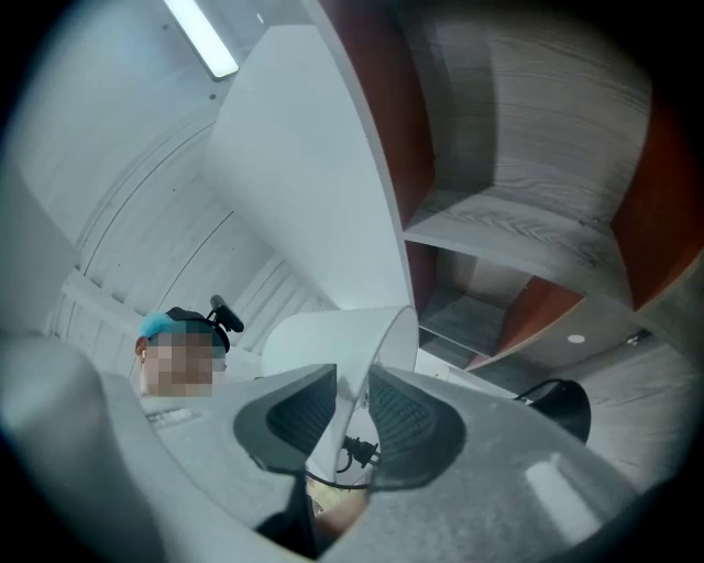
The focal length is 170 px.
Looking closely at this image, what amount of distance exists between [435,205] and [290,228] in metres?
0.790

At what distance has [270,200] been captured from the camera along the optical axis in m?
0.694

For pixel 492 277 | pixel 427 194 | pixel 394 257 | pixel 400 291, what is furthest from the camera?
pixel 400 291

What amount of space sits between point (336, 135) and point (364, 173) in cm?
9.7

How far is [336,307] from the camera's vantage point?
230.2 centimetres

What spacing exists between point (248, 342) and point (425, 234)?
2.253 meters

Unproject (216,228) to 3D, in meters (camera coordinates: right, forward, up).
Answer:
(-1.230, 1.213, 0.472)

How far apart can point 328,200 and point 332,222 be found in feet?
0.332

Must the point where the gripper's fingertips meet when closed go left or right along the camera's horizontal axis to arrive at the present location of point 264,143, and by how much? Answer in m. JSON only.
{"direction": "left", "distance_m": 0.255}

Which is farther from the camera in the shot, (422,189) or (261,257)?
(261,257)

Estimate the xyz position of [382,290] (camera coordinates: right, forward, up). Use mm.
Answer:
(145, 808, -51)

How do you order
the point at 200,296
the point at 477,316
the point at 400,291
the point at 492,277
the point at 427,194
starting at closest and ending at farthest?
the point at 427,194, the point at 492,277, the point at 477,316, the point at 400,291, the point at 200,296

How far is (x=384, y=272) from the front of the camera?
0.643 m

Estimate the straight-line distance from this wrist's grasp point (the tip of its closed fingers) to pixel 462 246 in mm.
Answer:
163

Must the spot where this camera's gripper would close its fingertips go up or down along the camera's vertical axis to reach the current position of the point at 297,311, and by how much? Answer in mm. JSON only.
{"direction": "down", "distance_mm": 390}

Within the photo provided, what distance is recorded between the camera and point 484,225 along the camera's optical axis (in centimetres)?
15.7

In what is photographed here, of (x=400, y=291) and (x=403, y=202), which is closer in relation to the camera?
(x=403, y=202)

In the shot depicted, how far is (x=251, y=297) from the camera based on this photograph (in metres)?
1.588

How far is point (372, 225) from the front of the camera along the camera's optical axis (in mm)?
455

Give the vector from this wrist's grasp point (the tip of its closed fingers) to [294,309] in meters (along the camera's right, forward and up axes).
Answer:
(-0.799, 2.094, -0.349)

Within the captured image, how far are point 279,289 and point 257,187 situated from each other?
4.869 feet

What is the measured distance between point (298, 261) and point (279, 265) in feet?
2.120

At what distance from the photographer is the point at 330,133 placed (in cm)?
26.9

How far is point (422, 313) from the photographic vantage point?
0.433 m

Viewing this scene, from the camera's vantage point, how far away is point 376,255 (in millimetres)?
576

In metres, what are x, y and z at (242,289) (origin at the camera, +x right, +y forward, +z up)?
(-1.159, 1.561, -0.098)
